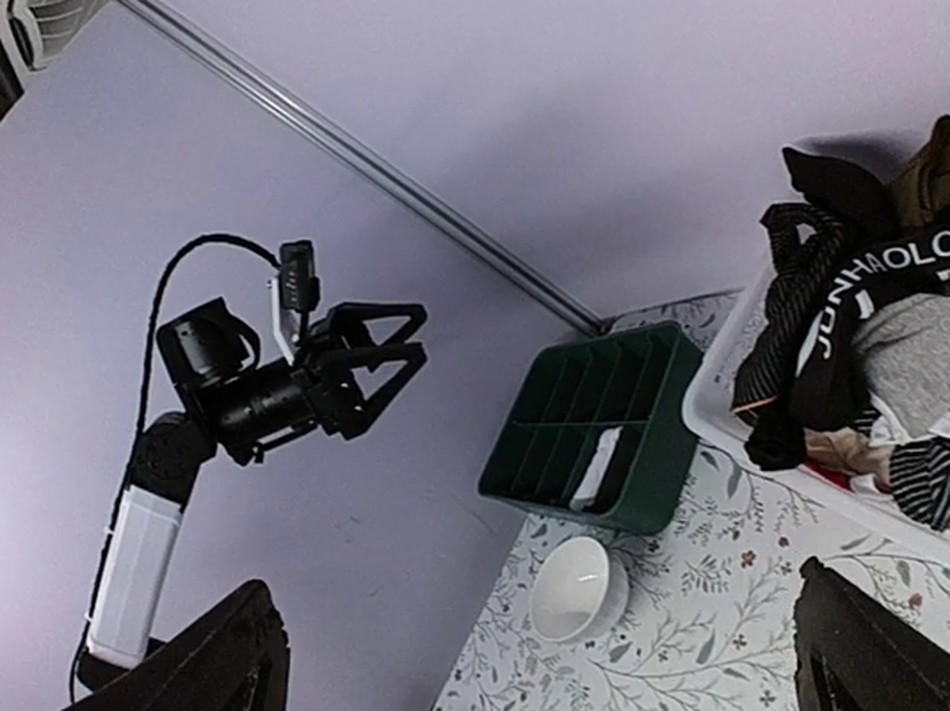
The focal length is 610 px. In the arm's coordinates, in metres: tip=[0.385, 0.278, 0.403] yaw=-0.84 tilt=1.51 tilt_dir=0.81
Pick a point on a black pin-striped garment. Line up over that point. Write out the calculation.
Black pin-striped garment: pixel (806, 262)
Spot straight below the gripper: right of the image
Offset right in the image ≈ 0.060 m (measured in the arm's xy plane; from this camera angle, the point appears left of the landing spot)
Offset up in the image ≈ 0.335 m
Image right, in the arm's axes = (cos(yaw), sin(yaw)) = (cos(-0.84), sin(-0.84)) = (0.667, -0.745)
Image up, in the arm's axes = (-sin(yaw), cos(yaw)) = (0.745, 0.667)
Move = offset right * image right + offset up * image up = 0.060 * (0.667, -0.745) + 0.335 * (0.745, 0.667) = (0.290, 0.179) m
New position = tip + move = (0.385, 0.278) + (0.290, 0.179) = (0.675, 0.457) m
Distance to move = sqrt(0.290^2 + 0.179^2) = 0.341 m
Lined up already (within 0.02 m)? 0.341 >= 0.02, so no
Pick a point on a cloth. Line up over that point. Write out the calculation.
Cloth: pixel (929, 347)
Spot straight below the gripper: right of the image
Offset right in the image ≈ 0.088 m (measured in the arm's xy plane; from this camera angle, the point appears left of the landing spot)
Offset up in the image ≈ 0.217 m
Image right, in the arm's axes = (cos(yaw), sin(yaw)) = (cos(-0.84), sin(-0.84)) = (0.667, -0.745)
Image up, in the arm's axes = (-sin(yaw), cos(yaw)) = (0.745, 0.667)
Move = offset right * image right + offset up * image up = 0.088 * (0.667, -0.745) + 0.217 * (0.745, 0.667) = (0.220, 0.079) m
New position = tip + move = (0.385, 0.278) + (0.220, 0.079) = (0.605, 0.357) m
Distance to move = sqrt(0.220^2 + 0.079^2) = 0.234 m
Lined up already (within 0.02 m)? 0.234 >= 0.02, so no
